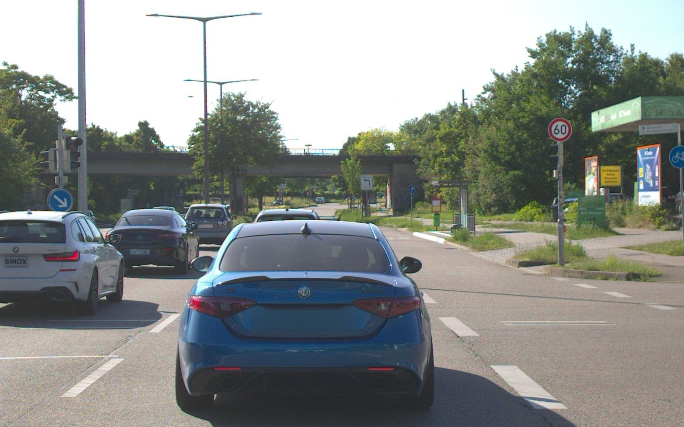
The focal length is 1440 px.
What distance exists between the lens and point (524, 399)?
11420 mm

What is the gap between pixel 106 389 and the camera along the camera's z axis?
12088 millimetres

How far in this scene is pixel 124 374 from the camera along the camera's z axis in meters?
13.1

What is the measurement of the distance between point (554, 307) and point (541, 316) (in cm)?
196

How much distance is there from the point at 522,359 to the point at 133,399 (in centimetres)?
459

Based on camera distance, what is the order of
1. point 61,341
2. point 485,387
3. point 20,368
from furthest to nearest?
1. point 61,341
2. point 20,368
3. point 485,387

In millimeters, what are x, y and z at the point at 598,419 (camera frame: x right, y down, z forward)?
(1859, 1484, 10429)

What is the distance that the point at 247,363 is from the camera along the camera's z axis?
30.7 feet

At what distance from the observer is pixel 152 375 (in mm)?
12991

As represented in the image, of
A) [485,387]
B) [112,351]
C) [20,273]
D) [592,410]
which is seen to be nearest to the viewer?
[592,410]

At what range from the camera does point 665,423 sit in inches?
409

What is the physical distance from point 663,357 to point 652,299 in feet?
29.5

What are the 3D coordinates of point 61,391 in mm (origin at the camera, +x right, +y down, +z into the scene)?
(-2293, 1449, 11780)

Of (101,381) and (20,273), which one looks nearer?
(101,381)

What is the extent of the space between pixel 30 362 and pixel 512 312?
8683 millimetres

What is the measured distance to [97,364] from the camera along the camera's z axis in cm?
1381

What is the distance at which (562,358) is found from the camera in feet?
47.4

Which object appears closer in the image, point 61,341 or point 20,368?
point 20,368

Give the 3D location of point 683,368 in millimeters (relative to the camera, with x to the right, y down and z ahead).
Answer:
(3265, 1468, 13737)

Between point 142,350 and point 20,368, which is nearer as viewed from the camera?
point 20,368

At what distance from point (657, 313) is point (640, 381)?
8.10 m

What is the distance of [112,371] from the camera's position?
13247mm

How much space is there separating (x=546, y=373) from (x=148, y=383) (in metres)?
3.66
